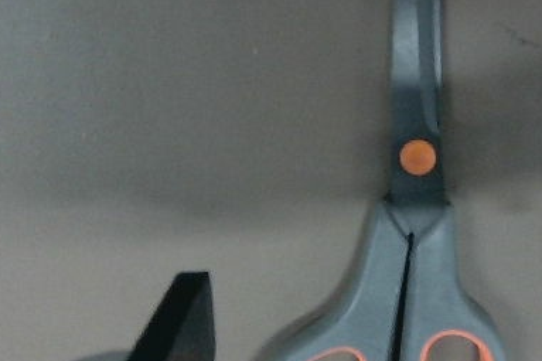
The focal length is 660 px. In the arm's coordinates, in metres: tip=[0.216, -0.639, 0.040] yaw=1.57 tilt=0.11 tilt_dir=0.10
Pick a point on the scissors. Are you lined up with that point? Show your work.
Scissors: at (416, 156)
Spot straight below the gripper: (404, 211)
Error right in the picture ≈ 0.003 m
Error up in the picture ≈ 0.018 m
Picture right, in the arm's axes = (cos(yaw), sin(yaw)) = (cos(1.57), sin(1.57)) = (0.001, 1.000)
Picture up, in the arm's axes = (-sin(yaw), cos(yaw)) = (-1.000, 0.001)
Move = error right × picture right + error up × picture up = 0.003 × (0.001, 1.000) + 0.018 × (-1.000, 0.001) = (-0.018, 0.003) m
Goal = tip + move = (0.216, -0.639) + (-0.018, 0.003) = (0.198, -0.636) m
Distance to move = √((-0.018)² + 0.003²) = 0.018 m
Lined up (within 0.02 m)? 0.018 < 0.02, so yes
